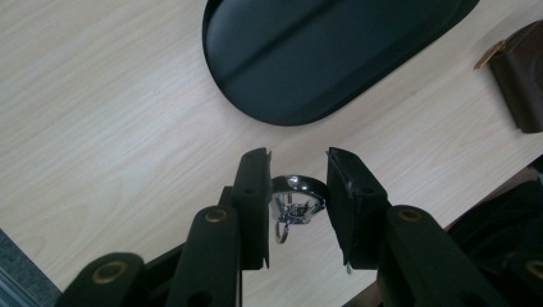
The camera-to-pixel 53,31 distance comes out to 24.4 cm.
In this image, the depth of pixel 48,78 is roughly 24.8 cm.
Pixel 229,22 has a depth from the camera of 26.1 cm.
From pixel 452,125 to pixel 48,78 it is 40.6 cm.
